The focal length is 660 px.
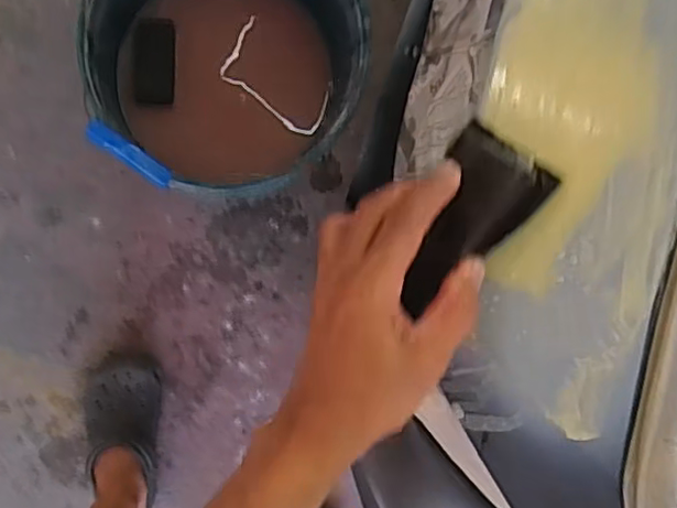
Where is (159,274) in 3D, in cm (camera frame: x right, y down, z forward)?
(-28.3, 3.3, 101.1)

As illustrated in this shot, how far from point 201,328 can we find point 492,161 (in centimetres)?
72.5

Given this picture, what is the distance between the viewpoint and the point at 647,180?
36.1 cm

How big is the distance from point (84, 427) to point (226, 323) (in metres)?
0.278

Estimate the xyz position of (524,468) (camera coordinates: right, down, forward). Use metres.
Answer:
(0.107, 0.126, 0.395)

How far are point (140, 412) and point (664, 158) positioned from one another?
30.87 inches

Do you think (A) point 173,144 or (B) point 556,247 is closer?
(B) point 556,247

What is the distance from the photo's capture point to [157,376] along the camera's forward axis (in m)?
0.988

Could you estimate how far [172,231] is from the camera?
3.318 feet

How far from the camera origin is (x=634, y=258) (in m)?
0.360

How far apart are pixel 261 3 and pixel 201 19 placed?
0.253 feet

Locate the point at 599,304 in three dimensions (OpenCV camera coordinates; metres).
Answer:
(0.136, 0.027, 0.365)

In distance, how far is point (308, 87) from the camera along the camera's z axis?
884mm

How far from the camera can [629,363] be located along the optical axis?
357 millimetres

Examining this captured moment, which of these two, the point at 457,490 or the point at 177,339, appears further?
the point at 177,339

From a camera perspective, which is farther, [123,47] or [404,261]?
[123,47]

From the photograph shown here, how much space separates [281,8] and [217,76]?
116 millimetres

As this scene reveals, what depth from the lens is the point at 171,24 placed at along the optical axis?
0.836 metres

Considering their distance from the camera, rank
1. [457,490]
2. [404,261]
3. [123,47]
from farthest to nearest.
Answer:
[123,47]
[457,490]
[404,261]

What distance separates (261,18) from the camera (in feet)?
2.773

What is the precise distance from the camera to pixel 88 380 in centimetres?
99.7

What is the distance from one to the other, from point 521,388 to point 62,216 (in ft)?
2.687

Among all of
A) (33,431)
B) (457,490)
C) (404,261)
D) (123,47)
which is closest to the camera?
(404,261)
